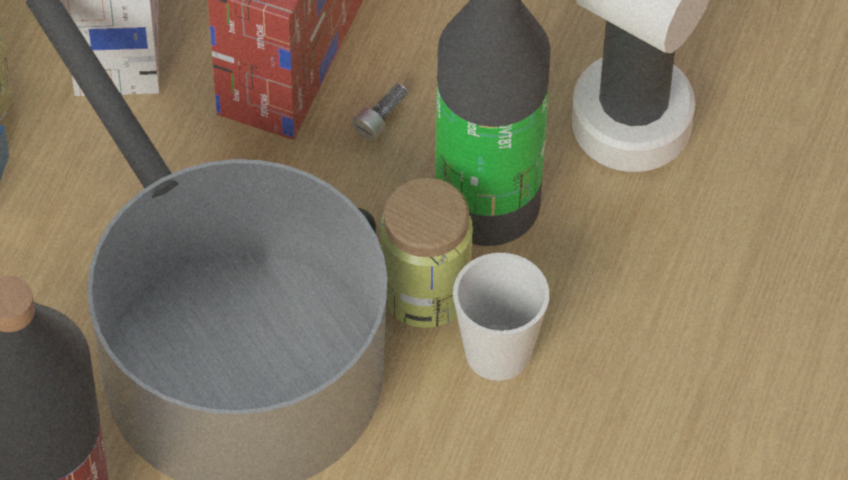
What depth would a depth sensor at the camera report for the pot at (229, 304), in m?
2.4 m.
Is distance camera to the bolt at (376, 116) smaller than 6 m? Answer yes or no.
Yes.
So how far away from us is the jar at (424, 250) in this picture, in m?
2.3 m.
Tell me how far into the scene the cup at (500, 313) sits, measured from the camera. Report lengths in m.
2.4 m.
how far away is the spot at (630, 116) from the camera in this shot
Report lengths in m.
2.5 m.
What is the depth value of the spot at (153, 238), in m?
2.4 m.
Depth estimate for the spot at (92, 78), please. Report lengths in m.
2.4 m.
